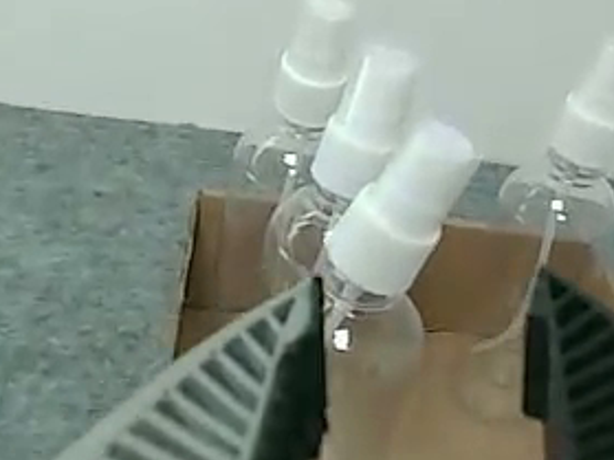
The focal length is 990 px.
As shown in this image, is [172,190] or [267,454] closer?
[267,454]

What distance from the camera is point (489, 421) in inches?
17.08

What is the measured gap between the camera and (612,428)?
0.321 feet

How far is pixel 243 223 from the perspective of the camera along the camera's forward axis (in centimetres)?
43.0

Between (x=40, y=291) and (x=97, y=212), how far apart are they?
64 mm

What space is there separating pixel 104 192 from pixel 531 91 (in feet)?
0.863

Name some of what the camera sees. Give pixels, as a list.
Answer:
- cardboard box [236, 271]

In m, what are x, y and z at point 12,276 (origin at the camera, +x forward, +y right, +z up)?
(0.485, -0.135, -0.020)

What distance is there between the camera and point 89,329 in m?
0.462

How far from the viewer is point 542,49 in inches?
23.19

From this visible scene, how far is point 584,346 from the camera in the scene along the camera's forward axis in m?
0.111

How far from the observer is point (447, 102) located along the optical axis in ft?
2.027

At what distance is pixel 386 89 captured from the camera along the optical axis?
31.1 centimetres

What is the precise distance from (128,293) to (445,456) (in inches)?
6.57

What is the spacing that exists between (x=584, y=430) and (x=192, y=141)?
0.508 metres

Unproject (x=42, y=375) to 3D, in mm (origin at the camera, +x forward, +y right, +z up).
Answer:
(439, -108, -59)

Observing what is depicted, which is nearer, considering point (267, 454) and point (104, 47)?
point (267, 454)
